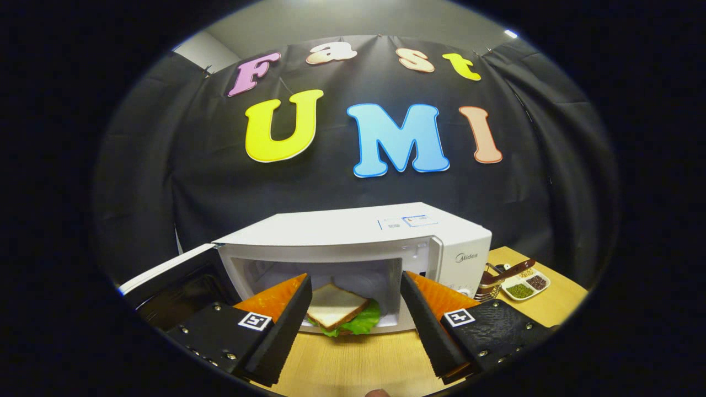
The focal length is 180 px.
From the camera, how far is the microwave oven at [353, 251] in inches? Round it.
8 inches
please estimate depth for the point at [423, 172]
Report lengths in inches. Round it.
22 inches
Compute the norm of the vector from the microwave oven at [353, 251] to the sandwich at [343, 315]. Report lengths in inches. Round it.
6 inches
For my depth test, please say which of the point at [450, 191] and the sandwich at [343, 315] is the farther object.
The point at [450, 191]
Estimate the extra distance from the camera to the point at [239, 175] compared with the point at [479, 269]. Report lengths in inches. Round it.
15 inches
